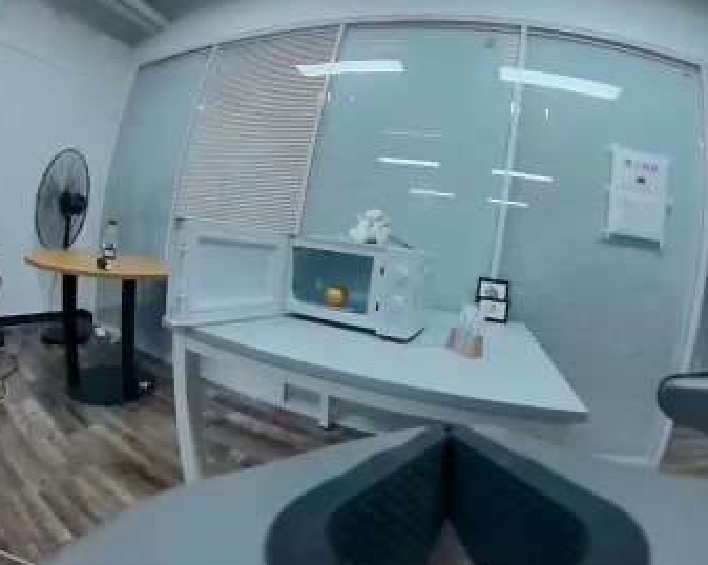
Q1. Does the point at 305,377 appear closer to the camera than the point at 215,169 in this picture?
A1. yes

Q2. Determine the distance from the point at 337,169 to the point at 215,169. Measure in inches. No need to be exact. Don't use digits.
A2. thirty-six inches

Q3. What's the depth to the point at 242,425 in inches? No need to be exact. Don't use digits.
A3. sixty-five inches

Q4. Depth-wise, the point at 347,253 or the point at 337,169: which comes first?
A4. the point at 347,253

